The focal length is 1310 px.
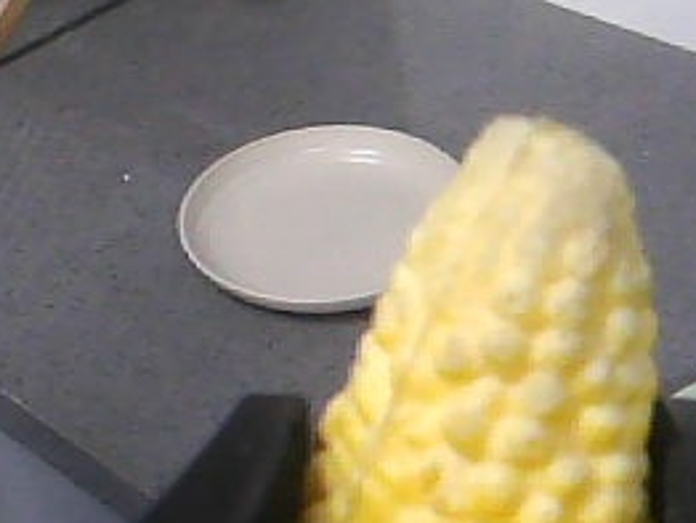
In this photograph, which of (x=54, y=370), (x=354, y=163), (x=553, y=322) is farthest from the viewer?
(x=354, y=163)

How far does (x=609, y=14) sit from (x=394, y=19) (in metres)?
0.189

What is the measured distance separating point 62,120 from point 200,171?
0.139m

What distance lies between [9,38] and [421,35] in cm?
35.2

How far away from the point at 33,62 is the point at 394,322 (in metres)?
1.064

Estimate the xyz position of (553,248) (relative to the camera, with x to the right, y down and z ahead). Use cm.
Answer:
(1.6, -0.1, 10.1)

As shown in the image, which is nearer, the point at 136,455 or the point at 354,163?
the point at 136,455

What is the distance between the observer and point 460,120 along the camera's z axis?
1011 millimetres

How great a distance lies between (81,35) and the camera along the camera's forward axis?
115.1cm

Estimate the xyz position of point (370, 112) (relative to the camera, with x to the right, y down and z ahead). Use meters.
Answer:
(0.018, -0.117, 1.032)

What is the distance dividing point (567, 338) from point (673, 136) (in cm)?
91.0

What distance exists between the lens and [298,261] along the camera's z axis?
2.891ft

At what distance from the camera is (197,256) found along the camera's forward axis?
87.2 centimetres

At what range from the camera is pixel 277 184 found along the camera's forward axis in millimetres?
949

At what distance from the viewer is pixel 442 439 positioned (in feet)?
0.321

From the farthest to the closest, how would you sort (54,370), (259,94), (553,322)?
(259,94) > (54,370) > (553,322)

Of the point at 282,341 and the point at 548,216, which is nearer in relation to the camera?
the point at 548,216

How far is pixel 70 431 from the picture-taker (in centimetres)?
78.7

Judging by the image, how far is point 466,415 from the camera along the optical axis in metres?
0.097

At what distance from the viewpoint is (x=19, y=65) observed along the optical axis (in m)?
1.122

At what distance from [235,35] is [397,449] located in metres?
1.064

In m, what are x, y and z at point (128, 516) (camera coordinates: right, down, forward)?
(-0.120, 0.142, 0.766)
